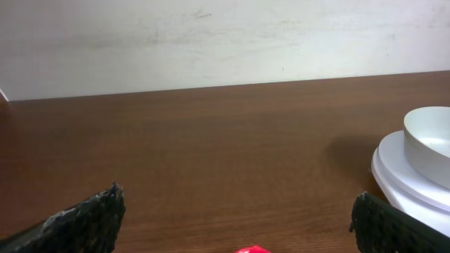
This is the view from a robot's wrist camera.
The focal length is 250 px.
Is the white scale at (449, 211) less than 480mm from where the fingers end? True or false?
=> True.
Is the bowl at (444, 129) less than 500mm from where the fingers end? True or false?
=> True.
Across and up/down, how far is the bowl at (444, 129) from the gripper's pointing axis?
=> Right by 262mm, then down by 80mm.
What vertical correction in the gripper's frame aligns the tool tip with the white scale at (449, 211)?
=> Down by 121mm.
